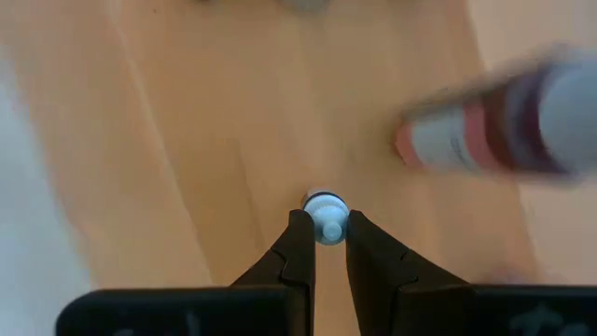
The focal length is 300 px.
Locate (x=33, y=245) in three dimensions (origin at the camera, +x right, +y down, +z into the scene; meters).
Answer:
(-0.129, 0.036, 0.145)

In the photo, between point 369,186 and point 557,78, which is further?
point 369,186

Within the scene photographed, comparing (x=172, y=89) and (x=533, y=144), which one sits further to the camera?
(x=172, y=89)

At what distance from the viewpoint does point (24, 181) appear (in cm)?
14.4

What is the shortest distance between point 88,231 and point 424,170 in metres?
0.172

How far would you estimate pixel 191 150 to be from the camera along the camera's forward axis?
14.9 centimetres

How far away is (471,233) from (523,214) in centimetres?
3.2

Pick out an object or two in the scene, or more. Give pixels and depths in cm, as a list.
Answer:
- red-topped bottle (485,131): 8.3 cm
- small bottle (326,217): 10.3 cm

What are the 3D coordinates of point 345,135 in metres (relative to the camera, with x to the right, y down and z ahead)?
(0.023, -0.018, 0.154)

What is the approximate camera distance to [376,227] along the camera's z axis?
90 millimetres

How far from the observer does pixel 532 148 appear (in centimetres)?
7.2

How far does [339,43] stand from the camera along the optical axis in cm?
15.2

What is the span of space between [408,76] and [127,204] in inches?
6.11

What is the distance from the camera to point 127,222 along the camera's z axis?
0.486 feet

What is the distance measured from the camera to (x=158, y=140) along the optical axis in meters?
0.147

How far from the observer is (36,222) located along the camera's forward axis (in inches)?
5.70

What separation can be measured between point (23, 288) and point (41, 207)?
4.1cm
